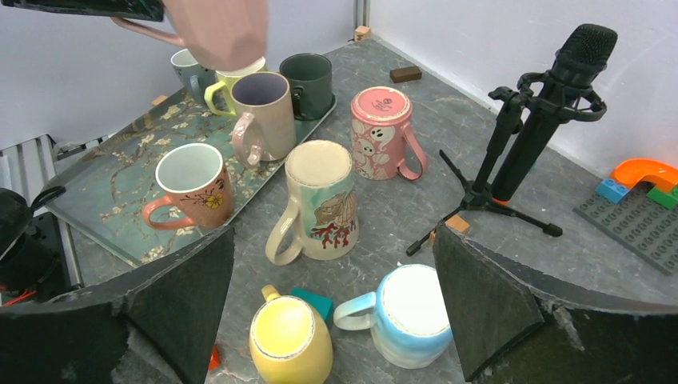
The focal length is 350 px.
Pulling a blind down over this picture from the top, which disappears first: the tall cream mug at (x=318, y=216) or the pink patterned mug at (x=382, y=134)? Format: JSON
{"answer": "the pink patterned mug"}
From the wrist camera's view, which side of the pink patterned mug at (x=382, y=134) faces away from the gripper: right or left? Format: JSON
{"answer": "right"}
Which wording, farther from or closer to, turns 'the blue mug at (x=405, y=320) is ___ the lens than the pink patterned mug at (x=382, y=134)' into an incorrect statement? Format: JSON
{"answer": "farther from"}
